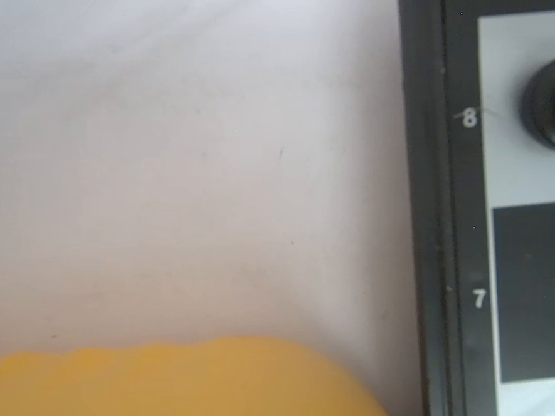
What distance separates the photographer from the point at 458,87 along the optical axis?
3.31 inches

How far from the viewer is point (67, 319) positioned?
0.364 feet

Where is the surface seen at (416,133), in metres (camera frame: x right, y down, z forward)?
(0.028, -0.014, 0.084)

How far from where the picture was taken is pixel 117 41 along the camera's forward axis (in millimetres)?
105

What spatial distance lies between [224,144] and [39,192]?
1.88 inches

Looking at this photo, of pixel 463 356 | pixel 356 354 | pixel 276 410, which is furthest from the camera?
pixel 356 354

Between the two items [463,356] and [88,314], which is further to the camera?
[88,314]

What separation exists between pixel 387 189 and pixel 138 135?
0.064m

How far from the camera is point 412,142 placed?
84 mm

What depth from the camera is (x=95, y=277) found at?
110 millimetres

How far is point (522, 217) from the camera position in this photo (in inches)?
3.37

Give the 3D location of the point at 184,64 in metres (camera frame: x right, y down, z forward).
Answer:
(-0.023, -0.033, 0.105)

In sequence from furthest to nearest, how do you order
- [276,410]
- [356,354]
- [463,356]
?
[356,354] > [463,356] > [276,410]

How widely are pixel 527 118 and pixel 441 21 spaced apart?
0.025 metres

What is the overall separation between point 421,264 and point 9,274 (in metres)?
0.101

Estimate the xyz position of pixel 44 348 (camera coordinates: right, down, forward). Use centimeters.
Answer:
(-6.0, 3.4, 11.2)

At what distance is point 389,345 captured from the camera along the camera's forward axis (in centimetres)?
10.9

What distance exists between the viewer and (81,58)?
106 mm

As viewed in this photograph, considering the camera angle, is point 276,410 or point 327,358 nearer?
point 276,410

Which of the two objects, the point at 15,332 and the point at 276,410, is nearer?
the point at 276,410

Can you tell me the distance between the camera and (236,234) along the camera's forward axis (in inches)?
4.25

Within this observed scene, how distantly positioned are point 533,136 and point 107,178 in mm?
98
